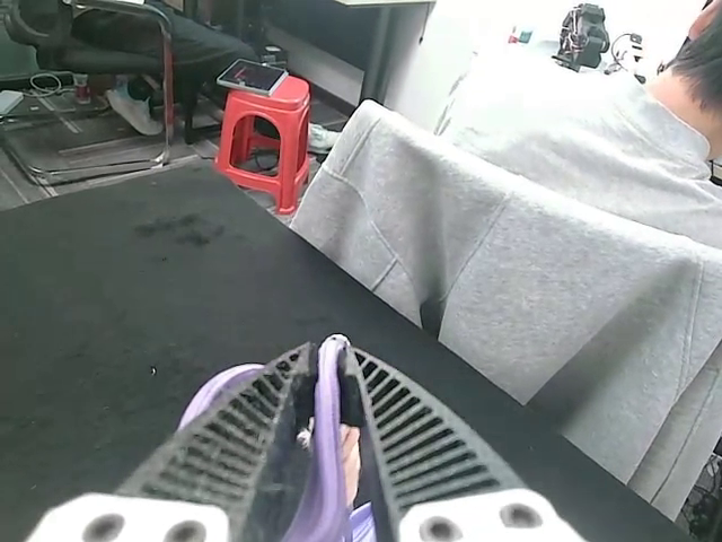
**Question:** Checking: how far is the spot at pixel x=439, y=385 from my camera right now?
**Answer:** Estimated at 51.6 centimeters.

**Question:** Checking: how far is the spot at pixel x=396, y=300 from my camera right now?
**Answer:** Estimated at 61.2 centimeters.

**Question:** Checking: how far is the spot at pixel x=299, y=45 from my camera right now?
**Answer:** Estimated at 272.7 centimeters.

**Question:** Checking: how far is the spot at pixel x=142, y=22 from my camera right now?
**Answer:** Estimated at 173.2 centimeters.

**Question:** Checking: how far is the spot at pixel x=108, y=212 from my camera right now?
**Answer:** Estimated at 61.9 centimeters.

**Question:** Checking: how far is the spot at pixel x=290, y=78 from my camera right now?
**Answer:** Estimated at 186.7 centimeters.

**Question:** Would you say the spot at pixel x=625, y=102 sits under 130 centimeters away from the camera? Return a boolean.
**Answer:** True

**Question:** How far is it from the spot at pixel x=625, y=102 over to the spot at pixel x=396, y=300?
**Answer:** That's roughly 32.8 centimeters.

